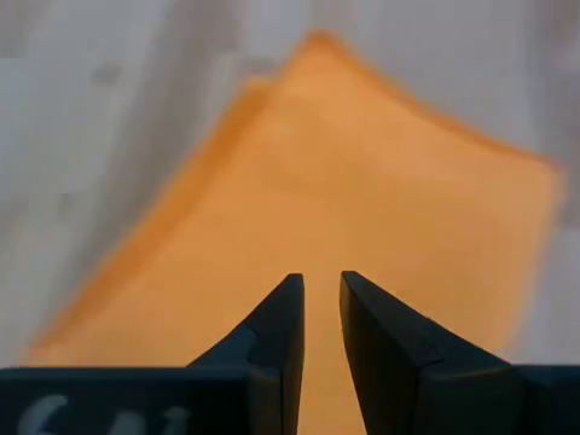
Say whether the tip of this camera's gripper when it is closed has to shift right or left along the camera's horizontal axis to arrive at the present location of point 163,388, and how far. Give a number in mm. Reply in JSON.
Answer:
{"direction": "left", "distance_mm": 20}

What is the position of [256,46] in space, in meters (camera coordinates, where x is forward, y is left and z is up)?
(0.224, 0.019, 0.098)

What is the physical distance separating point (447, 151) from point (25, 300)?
214 millimetres

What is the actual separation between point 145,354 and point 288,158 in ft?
0.367

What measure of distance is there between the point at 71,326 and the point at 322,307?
10.9cm

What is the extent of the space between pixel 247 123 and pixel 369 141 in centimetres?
6.4

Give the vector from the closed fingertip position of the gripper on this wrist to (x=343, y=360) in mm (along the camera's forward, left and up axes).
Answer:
(56, -15, -41)

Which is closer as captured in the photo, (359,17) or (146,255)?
(146,255)

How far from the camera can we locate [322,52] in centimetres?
22.4

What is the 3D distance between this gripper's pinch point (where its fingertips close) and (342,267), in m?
0.072

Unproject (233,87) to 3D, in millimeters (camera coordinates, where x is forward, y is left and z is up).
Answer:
(214, 31, 71)

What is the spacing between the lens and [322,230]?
0.186 metres

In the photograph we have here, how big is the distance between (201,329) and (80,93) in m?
0.144

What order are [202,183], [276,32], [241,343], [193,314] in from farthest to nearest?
[276,32] > [202,183] > [193,314] > [241,343]

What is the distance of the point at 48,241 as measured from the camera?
0.591ft

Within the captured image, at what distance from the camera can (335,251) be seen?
0.183 metres

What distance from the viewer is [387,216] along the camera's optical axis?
0.190 m

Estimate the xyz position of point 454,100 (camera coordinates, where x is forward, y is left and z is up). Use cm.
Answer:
(21.5, -9.0, 6.4)

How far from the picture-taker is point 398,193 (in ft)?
0.637

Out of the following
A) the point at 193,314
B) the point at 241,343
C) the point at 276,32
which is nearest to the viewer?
the point at 241,343

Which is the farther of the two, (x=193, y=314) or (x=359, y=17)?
(x=359, y=17)

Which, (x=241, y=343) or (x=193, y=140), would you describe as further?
(x=193, y=140)

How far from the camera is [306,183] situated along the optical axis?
0.195 meters

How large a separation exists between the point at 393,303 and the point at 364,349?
11mm

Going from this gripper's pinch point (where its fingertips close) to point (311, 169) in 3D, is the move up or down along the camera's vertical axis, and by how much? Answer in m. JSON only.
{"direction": "up", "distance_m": 0.044}

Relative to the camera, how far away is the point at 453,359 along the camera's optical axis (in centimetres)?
6.0

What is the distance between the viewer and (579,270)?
185mm
